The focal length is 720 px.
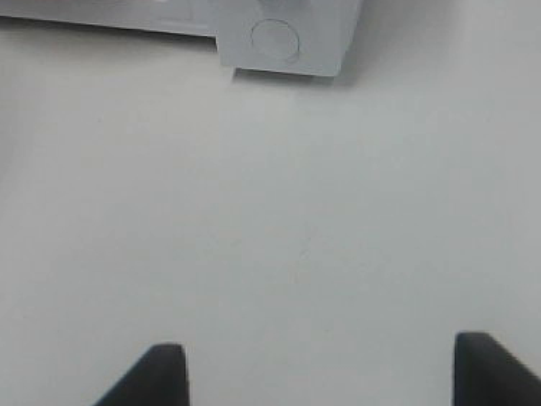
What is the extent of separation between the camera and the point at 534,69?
0.545m

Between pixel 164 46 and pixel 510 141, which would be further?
pixel 164 46

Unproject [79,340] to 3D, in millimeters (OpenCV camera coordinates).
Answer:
(-107, 77, 413)

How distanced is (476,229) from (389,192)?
0.062 metres

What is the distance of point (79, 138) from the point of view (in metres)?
0.526

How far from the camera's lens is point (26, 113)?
548mm

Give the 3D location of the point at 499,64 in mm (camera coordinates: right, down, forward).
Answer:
(179, -108, 553)

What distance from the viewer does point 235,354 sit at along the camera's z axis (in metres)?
0.399

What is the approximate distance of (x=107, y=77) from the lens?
572 millimetres

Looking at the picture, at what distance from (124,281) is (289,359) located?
0.114 m

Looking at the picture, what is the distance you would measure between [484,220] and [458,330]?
0.084m

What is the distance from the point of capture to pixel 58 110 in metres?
0.548

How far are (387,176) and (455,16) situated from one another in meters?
0.197

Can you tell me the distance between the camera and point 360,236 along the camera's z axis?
44.7cm

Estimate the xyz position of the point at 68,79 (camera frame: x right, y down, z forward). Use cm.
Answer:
(-15.7, -9.6, 57.2)

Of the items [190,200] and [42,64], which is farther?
[42,64]

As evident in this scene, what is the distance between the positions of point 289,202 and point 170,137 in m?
0.108

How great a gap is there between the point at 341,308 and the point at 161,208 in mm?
140

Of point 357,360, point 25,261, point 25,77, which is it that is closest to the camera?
point 357,360

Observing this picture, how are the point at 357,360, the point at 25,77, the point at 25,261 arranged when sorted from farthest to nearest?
1. the point at 25,77
2. the point at 25,261
3. the point at 357,360

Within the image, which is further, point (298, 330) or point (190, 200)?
point (190, 200)

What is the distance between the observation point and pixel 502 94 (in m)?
0.528

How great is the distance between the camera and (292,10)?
492 mm
